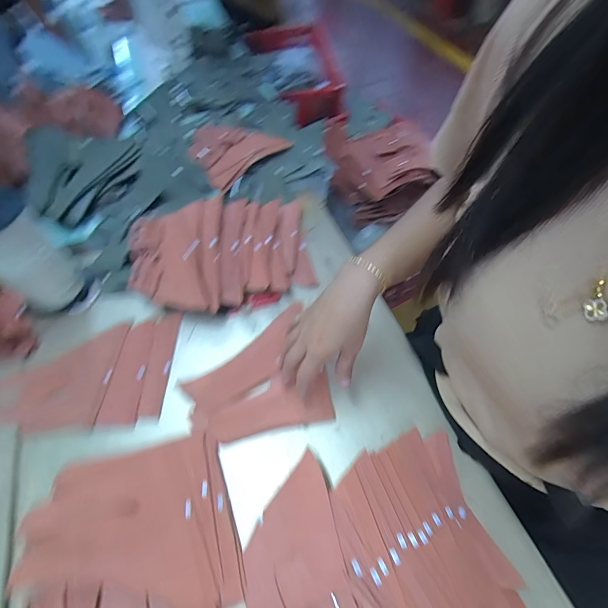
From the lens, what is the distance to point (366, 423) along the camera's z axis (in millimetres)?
436

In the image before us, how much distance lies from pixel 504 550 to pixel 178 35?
3.601 ft

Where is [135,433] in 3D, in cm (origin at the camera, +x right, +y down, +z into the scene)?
(-21.4, 16.4, 44.6)

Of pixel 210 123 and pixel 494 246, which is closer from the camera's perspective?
pixel 494 246

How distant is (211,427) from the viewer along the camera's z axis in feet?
1.432

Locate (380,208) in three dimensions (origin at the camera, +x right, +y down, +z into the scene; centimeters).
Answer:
(18.2, -22.7, 83.9)

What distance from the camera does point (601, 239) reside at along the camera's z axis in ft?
0.619

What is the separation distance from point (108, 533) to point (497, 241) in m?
0.443

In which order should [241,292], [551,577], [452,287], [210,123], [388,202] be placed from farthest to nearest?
[388,202] → [210,123] → [241,292] → [551,577] → [452,287]

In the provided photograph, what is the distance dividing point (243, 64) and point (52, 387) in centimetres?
88.0

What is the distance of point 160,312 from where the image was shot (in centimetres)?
53.5

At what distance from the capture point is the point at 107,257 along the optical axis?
598 millimetres

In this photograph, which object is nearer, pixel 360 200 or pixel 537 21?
pixel 537 21

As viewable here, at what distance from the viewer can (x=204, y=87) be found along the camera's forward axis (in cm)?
81.1

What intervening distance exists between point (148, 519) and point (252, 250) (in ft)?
1.209

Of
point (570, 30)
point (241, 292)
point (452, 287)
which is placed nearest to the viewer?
point (570, 30)

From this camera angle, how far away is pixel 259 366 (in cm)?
47.6

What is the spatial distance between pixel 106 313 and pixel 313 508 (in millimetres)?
431

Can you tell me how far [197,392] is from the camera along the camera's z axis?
0.462 metres

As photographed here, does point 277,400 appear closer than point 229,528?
No

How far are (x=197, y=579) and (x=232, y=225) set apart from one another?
0.447 m

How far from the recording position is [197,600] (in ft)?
1.116

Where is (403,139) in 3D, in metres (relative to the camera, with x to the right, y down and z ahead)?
(0.222, -0.369, 0.789)
